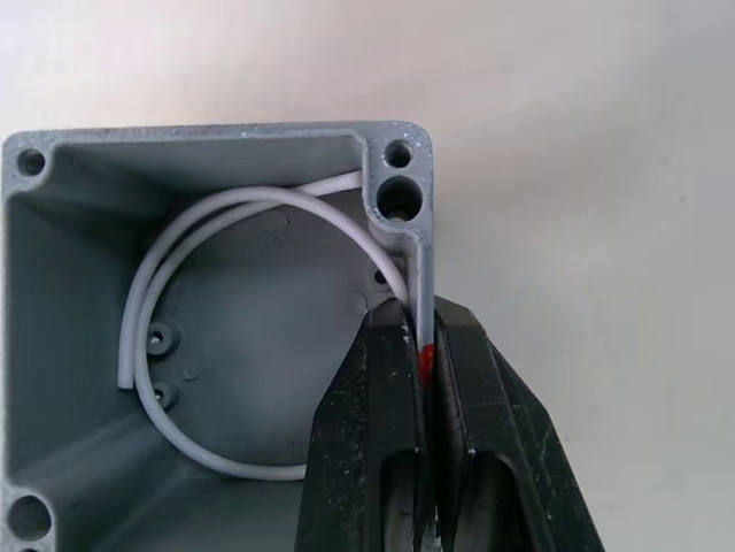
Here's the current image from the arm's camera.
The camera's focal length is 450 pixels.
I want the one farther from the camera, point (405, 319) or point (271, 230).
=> point (271, 230)
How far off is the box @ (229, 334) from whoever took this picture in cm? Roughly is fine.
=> 11
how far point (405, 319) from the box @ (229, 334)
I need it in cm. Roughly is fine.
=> 5
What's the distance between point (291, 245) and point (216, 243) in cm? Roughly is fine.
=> 2
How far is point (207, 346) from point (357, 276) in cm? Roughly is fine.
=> 4
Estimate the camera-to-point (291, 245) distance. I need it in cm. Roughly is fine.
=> 11
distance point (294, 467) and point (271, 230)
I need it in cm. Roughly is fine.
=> 6
